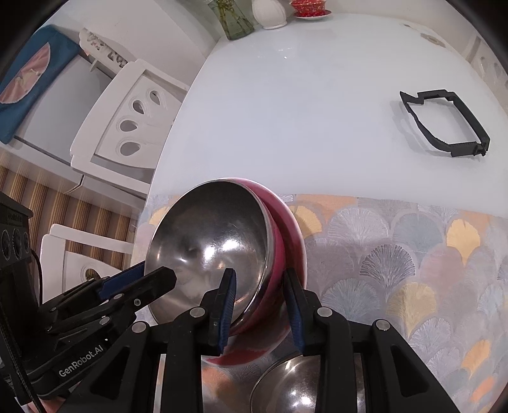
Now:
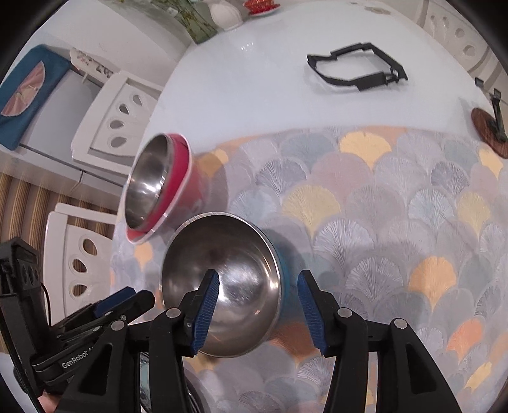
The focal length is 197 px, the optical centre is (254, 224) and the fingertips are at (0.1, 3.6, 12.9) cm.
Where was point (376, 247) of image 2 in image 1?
[451, 338]
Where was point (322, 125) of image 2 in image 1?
[426, 201]
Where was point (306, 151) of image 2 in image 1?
[419, 240]
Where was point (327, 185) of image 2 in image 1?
[430, 283]
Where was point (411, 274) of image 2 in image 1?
[465, 355]
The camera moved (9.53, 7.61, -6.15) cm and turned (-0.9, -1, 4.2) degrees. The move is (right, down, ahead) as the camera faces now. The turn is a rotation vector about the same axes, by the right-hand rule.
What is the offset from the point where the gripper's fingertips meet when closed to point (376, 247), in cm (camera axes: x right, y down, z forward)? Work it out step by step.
In image 1: (451, 338)
Lens distortion: too large to triangulate
Depth ≈ 14.7 cm
Right of the camera ≈ 10.7 cm
Down from the camera ≈ 2.0 cm
From the fingertips = (right, down, depth) − fingertips = (10.7, 2.0, 14.7) − (0.1, 3.6, 12.9) = (10.6, -1.6, 1.8) cm
If I closed now, would that point be between the fingertips? no
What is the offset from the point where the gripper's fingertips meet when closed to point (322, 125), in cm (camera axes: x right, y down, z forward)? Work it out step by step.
In image 1: (426, 201)
Lens distortion: too large to triangulate
Depth ≈ 20.1 cm
Right of the camera ≈ 8.0 cm
Down from the camera ≈ -11.6 cm
From the fingertips = (right, down, depth) − fingertips = (8.0, -11.6, 20.1) − (0.1, 3.6, 12.9) = (7.9, -15.2, 7.2) cm
If I closed now, would that point be between the fingertips? no
